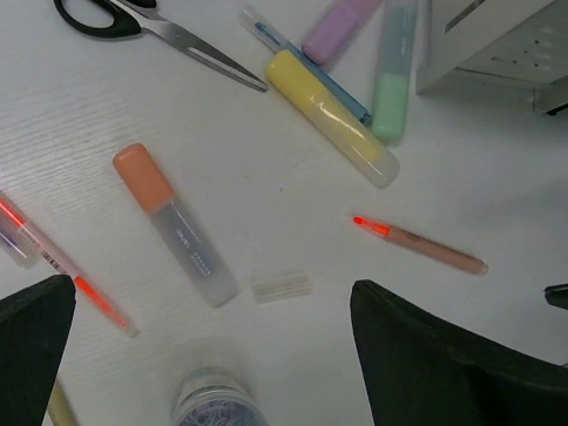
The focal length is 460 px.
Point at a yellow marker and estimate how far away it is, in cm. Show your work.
Location: (290, 75)
Endpoints: (273, 59), (392, 179)
Size in the image = sqrt((392 - 273)^2 + (179 - 59)^2) = 169 px
True size ≈ 11.9 cm
Depth = focal length * true size / size in the image = 460 * 11.9 / 169 = 32.4 cm
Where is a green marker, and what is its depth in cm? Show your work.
Location: (399, 27)
Endpoints: (378, 62), (411, 65)
Size in the image = sqrt((411 - 378)^2 + (65 - 62)^2) = 33 px
True size ≈ 2.3 cm
Depth = focal length * true size / size in the image = 460 * 2.3 / 33 = 32.1 cm
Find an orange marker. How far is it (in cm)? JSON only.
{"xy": [444, 254], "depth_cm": 33.0}
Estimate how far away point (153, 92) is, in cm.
31.7
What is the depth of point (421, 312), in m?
0.111
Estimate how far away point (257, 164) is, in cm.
32.3
